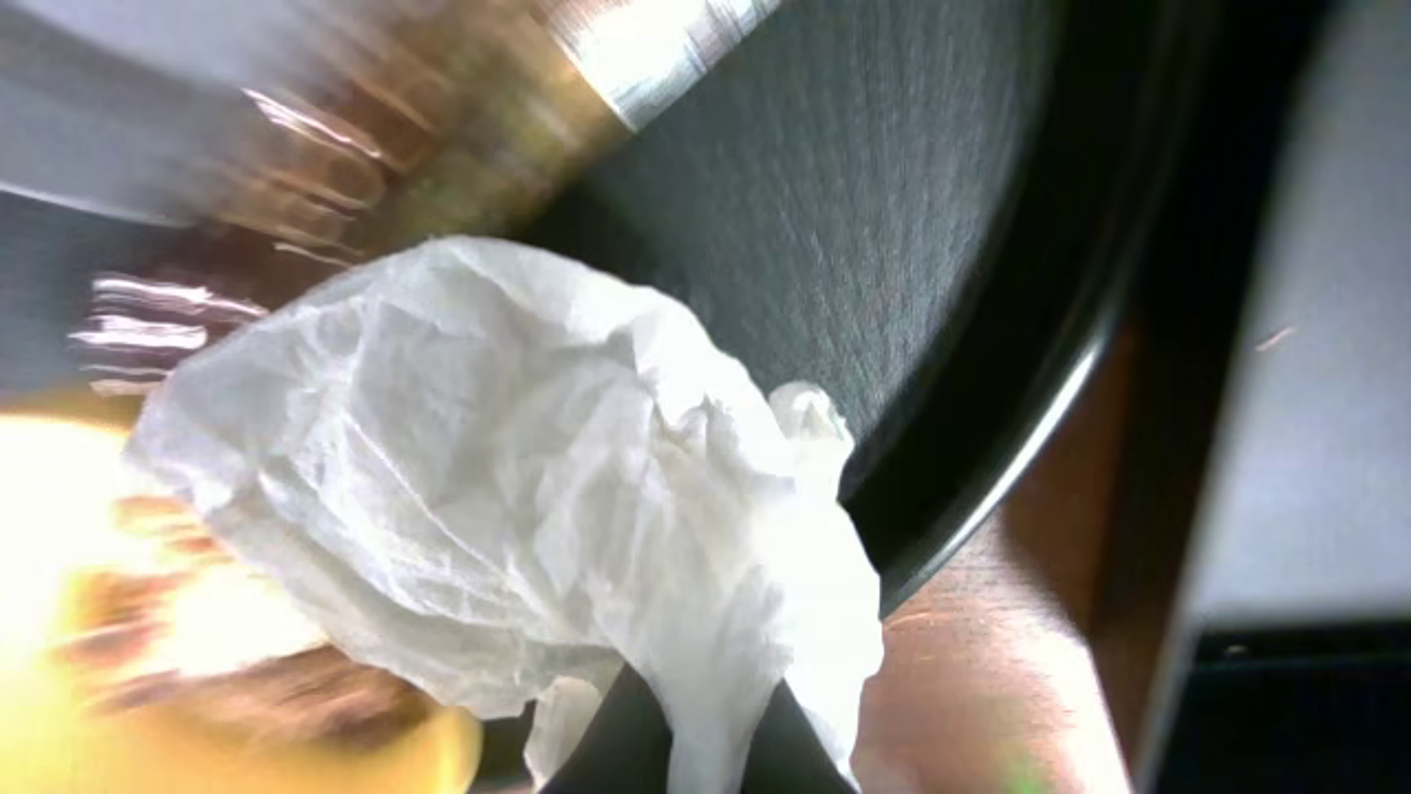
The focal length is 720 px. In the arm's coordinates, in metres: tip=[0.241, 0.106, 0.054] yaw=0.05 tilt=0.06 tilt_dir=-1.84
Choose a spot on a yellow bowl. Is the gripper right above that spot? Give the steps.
Yellow bowl: pixel (76, 750)
Spot straight below the gripper: (706, 416)
Error right in the picture ≈ -0.141 m
Error up in the picture ≈ -0.070 m
Picture right, in the arm's axes = (cos(yaw), sin(yaw)) = (cos(0.05), sin(0.05)) = (0.999, 0.050)
Picture up, in the arm's axes = (-sin(yaw), cos(yaw)) = (-0.050, 0.999)
Move = error right × picture right + error up × picture up = -0.141 × (0.999, 0.050) + (-0.070) × (-0.050, 0.999) = (-0.137, -0.077) m
New position = tip + move = (0.241, 0.106) + (-0.137, -0.077) = (0.104, 0.029) m
Distance to move = √((-0.137)² + (-0.077)²) = 0.157 m
Lined up (within 0.02 m)? 0.157 ≥ 0.02, so no
